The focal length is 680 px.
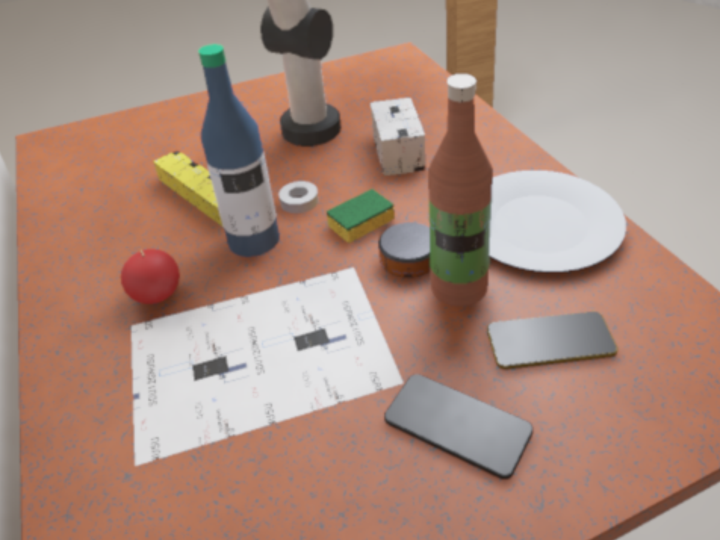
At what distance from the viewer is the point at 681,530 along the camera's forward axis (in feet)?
5.06

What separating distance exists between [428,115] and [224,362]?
63.5 cm

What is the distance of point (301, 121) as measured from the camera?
1180 millimetres

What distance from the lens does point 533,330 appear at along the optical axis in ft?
2.69

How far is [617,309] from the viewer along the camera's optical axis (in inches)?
33.26

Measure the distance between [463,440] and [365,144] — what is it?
0.62 metres

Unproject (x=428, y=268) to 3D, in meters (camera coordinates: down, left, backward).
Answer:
(-0.003, -0.094, -0.914)

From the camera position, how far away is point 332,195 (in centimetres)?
107.5

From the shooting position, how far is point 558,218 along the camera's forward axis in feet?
3.21

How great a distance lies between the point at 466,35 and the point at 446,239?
70.81 inches

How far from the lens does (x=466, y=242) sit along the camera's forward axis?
2.626ft

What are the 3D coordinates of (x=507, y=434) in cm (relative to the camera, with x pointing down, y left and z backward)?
(17.1, -15.5, -72.0)

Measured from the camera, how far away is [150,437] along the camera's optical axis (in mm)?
770

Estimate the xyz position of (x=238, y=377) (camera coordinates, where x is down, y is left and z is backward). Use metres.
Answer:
(0.124, 0.142, -0.820)

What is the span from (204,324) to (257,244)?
14.2 cm

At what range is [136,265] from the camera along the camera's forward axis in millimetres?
885
